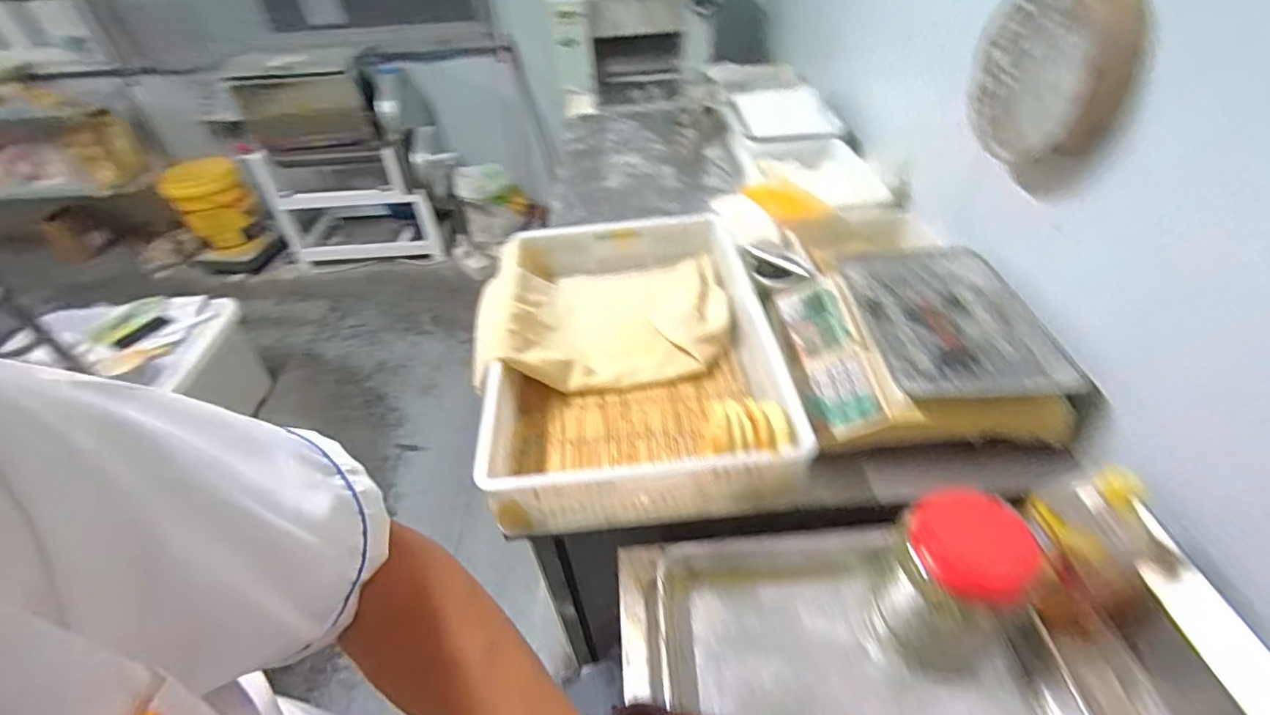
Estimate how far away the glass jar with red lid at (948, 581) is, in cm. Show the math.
Edge pixels: (959, 487), (959, 672)
Real size ≈ 18.7 cm
Size in pixels = 672 - 487 = 185 px
Focal length ≈ 550 px
Distance from the camera = focal length × real size / size in pixels = 550 × 18.7 / 185 = 55.6 cm
